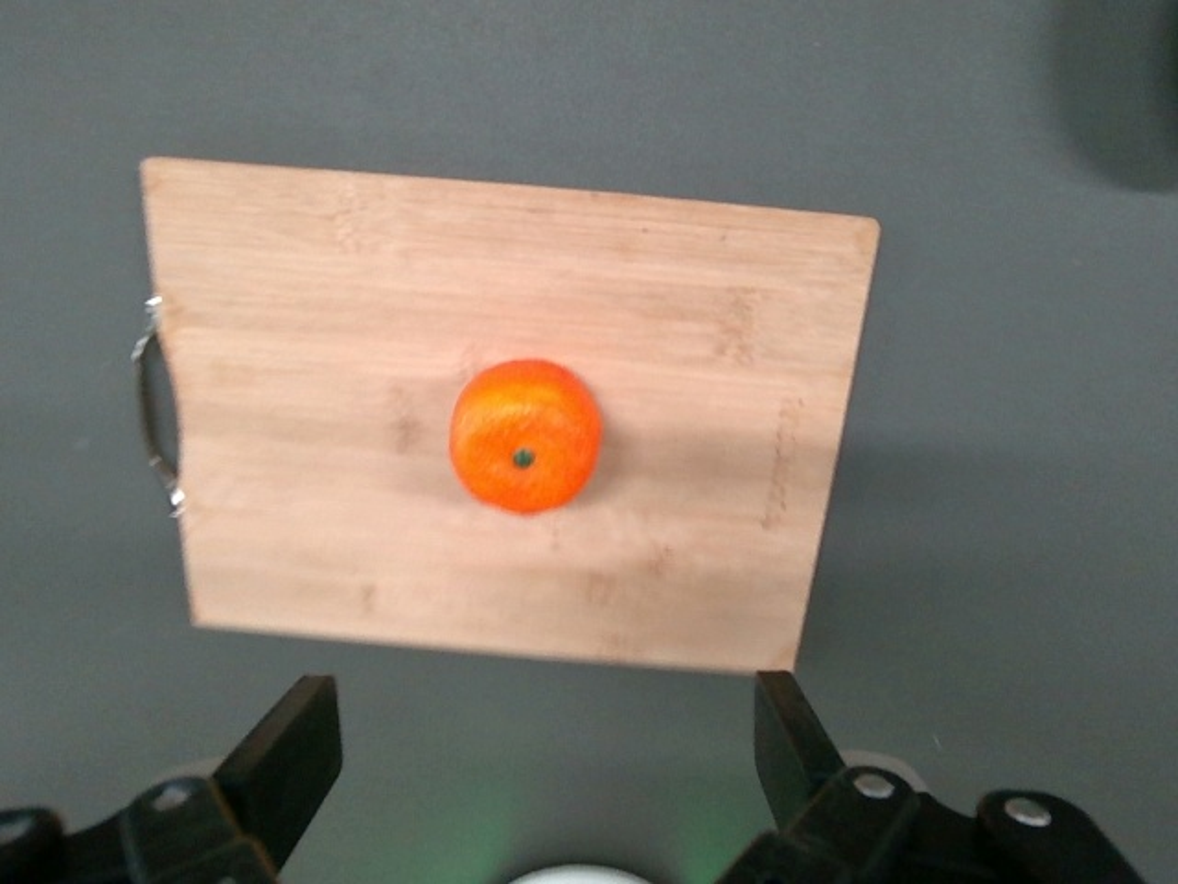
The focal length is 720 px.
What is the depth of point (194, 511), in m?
0.368
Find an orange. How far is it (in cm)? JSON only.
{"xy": [525, 424], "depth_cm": 29.4}
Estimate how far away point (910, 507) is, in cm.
37.1
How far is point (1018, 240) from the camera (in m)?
0.330
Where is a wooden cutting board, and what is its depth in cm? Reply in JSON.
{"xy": [337, 302], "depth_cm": 33.3}
